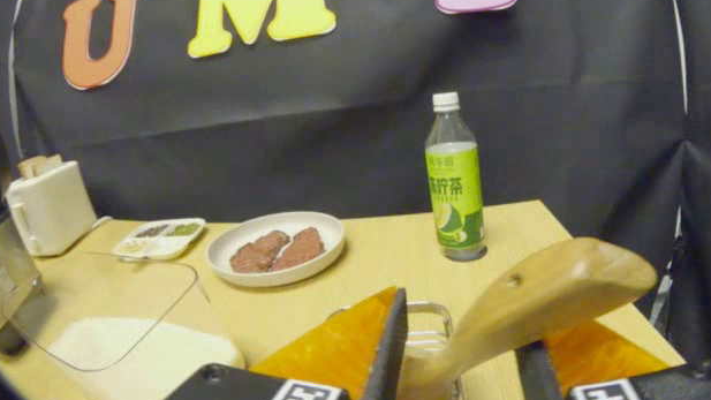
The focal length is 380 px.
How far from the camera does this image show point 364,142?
731 millimetres

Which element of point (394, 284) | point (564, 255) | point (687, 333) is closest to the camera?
point (564, 255)

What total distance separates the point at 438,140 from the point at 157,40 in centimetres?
73.1

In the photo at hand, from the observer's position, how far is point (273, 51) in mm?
697

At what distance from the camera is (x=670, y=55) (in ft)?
1.639

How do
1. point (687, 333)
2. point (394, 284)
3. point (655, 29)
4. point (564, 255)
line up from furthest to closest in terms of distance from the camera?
point (687, 333)
point (655, 29)
point (394, 284)
point (564, 255)

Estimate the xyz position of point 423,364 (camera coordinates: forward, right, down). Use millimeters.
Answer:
(134, 23, 76)

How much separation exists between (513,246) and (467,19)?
495 millimetres

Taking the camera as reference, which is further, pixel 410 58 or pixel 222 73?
pixel 222 73

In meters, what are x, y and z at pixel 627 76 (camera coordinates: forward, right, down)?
(0.550, 0.535, -0.270)

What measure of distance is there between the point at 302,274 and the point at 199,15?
2.198ft

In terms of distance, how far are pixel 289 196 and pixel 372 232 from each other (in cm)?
29.2

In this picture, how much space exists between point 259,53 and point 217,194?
352mm

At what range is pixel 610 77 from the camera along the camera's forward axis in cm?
56.5

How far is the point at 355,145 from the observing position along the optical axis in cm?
73.5

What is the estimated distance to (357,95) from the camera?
69.7 centimetres

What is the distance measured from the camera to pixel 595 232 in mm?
684

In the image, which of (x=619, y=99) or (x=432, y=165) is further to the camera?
(x=619, y=99)

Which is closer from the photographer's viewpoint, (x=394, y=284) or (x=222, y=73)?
(x=394, y=284)

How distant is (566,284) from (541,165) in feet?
2.211

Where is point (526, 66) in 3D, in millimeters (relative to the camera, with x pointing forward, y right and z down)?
(610, 321, -290)

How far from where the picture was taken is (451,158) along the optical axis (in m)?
0.390

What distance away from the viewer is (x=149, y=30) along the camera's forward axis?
2.292 ft
